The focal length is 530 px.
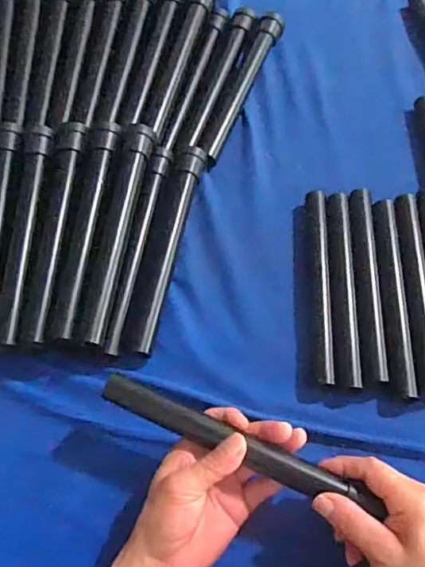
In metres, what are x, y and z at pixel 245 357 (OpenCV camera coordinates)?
(0.034, 0.073, 0.516)

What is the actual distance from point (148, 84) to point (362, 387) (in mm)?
425

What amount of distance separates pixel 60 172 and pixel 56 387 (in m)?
0.223

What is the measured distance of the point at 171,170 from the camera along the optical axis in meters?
0.599

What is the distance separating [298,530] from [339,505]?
0.076 metres

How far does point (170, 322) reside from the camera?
529 mm

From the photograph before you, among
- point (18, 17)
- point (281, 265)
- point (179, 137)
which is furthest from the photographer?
point (18, 17)

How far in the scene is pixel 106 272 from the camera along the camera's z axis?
0.525 meters

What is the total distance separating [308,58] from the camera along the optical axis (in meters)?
0.687

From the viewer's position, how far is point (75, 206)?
0.554 meters

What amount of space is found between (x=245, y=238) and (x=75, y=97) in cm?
26.2

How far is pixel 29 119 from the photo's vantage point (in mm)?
620

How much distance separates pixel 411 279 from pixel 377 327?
66mm

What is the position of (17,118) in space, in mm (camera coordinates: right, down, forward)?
(-217, -187, 625)

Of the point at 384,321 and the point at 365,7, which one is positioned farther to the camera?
the point at 365,7

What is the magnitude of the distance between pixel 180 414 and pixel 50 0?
1.820ft

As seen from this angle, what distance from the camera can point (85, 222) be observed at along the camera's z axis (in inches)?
21.53

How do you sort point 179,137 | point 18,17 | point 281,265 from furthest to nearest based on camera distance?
1. point 18,17
2. point 179,137
3. point 281,265

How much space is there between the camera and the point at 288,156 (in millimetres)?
623

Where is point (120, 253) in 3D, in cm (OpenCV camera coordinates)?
(-8.9, -3.0, 53.8)

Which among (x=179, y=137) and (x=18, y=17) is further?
(x=18, y=17)

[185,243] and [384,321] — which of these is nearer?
[384,321]

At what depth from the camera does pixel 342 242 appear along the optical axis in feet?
1.788
